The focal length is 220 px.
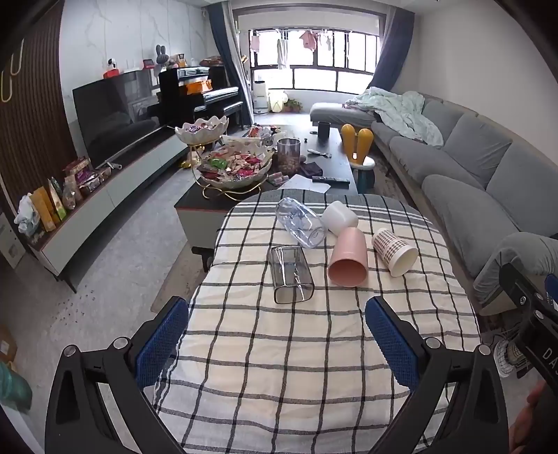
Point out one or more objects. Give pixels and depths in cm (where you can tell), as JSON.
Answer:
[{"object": "plaid paper cup", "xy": [394, 251], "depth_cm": 36.6}, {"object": "square clear glass", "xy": [290, 274]}, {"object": "checked tablecloth", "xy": [279, 349], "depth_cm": 30.0}, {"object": "round clear cup", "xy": [300, 222]}, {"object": "white cup", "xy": [340, 217], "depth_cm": 44.6}, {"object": "pink cup", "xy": [347, 262], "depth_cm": 37.5}]

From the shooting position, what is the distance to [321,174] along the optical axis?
2.912 ft

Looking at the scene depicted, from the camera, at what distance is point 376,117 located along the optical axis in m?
1.952

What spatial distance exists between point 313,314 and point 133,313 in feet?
3.076

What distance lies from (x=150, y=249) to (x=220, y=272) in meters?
0.990

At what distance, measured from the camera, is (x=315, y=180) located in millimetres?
847

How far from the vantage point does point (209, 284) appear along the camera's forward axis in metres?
0.392

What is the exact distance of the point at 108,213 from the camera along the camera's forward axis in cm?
115.6

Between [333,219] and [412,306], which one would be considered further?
[333,219]

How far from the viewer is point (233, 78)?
103.77 inches

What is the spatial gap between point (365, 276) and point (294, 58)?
487.1 cm

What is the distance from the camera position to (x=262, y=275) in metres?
0.407

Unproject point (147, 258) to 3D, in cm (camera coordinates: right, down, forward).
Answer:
(-76.0, 12.5, 110.1)

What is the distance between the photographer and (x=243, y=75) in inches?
105.67

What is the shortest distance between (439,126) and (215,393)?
8.255ft

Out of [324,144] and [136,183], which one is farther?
[136,183]

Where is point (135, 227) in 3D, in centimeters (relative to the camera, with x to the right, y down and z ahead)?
(-102.3, -6.7, 131.2)

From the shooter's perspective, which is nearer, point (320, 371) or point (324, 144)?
point (320, 371)
